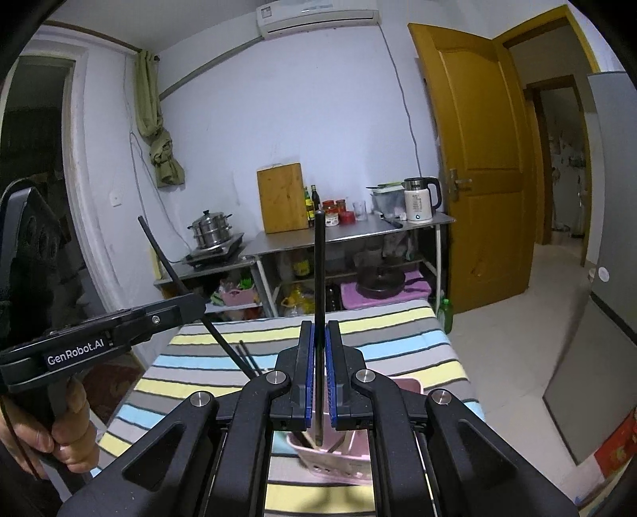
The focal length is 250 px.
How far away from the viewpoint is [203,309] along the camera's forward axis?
0.16 metres

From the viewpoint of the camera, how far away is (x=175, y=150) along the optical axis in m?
1.49

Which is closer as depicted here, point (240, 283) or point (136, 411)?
point (136, 411)

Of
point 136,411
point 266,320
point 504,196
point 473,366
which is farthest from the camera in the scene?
point 504,196

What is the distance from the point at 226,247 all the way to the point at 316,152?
847mm

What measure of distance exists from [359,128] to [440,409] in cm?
169.5

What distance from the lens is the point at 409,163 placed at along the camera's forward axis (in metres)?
1.50

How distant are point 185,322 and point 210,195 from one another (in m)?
1.72

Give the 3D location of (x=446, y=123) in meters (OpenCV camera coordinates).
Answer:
(0.732, -0.810, 1.065)

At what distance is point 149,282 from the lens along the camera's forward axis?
129.2 centimetres

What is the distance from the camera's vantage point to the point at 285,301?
1609 mm

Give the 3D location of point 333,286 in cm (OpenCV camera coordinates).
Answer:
(11.9, 13.9, 169.8)

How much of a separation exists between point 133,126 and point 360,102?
157.5 cm

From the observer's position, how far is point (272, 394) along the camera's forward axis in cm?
7.0

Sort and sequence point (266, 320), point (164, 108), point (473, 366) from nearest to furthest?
1. point (266, 320)
2. point (473, 366)
3. point (164, 108)

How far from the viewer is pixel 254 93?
1.35 metres

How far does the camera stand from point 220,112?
1.40m

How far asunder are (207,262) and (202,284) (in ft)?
0.86

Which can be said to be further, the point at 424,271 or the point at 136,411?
the point at 424,271

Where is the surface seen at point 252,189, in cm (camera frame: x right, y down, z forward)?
(-44.3, -53.9, 160.9)

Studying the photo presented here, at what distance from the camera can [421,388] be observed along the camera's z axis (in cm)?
23.1

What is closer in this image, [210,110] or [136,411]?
[136,411]

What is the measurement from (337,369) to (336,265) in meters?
1.55
